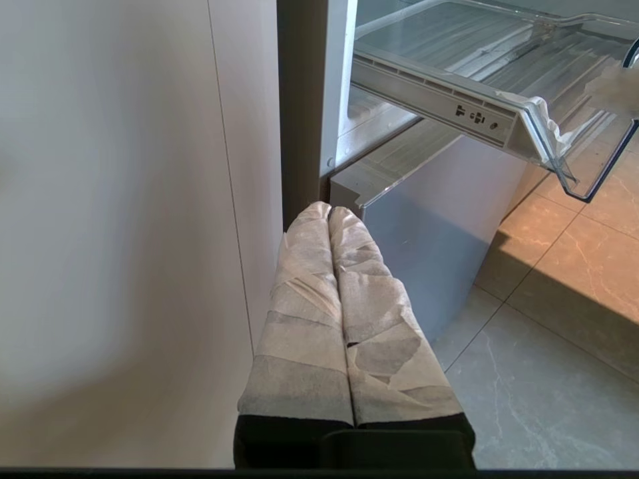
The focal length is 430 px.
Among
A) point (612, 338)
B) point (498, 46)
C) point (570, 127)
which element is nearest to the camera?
point (570, 127)

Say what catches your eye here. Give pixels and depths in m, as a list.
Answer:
- fridge drawer (528, 66): 0.699 m

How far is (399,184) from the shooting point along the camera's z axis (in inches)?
19.36

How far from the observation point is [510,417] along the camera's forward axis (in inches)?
43.45

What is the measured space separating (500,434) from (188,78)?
1.109m

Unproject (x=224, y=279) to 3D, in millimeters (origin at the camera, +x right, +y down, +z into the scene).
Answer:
(-103, 43, 460)

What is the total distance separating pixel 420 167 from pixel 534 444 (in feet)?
2.927

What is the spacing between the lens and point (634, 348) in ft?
4.131

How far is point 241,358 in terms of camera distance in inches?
23.02

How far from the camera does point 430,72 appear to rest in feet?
1.396

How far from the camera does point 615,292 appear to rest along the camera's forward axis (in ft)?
4.565

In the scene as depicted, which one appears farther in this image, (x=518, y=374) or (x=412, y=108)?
(x=518, y=374)

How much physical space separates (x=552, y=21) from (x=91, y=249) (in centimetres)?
77.7

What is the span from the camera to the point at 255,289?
0.522m

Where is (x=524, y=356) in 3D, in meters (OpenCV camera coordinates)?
(0.566, 0.324, 1.225)

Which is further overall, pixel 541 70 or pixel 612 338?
pixel 612 338

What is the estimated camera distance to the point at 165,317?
41.3 centimetres

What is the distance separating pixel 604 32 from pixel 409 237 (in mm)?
460
